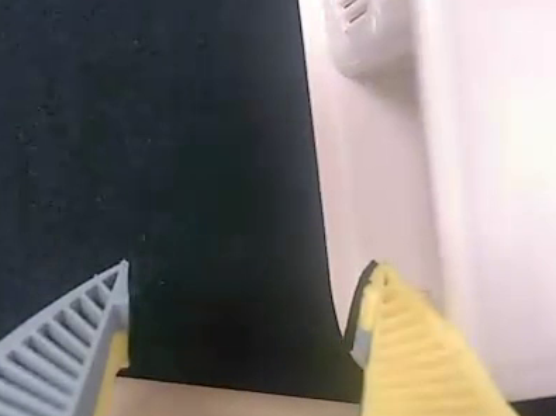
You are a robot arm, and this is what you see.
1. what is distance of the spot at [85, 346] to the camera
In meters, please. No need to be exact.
0.10m
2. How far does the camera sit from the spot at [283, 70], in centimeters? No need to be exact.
18cm
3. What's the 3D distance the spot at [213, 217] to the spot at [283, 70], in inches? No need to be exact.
2in
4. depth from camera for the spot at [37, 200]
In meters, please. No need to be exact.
0.17m
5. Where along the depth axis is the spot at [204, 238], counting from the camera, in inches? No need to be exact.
7in
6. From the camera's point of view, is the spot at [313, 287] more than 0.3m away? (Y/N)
N
